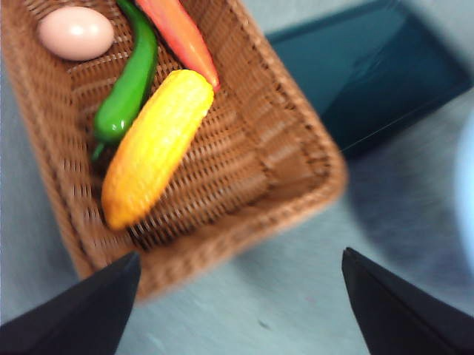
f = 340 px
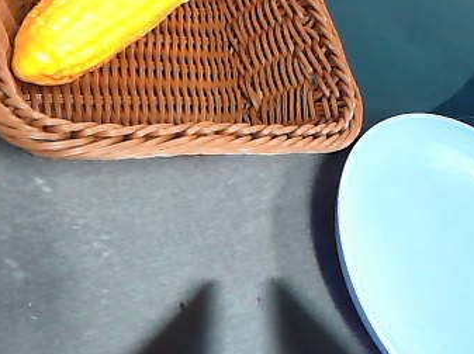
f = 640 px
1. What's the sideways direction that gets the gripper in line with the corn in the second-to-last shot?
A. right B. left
B
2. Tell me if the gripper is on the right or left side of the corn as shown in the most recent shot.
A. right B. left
A
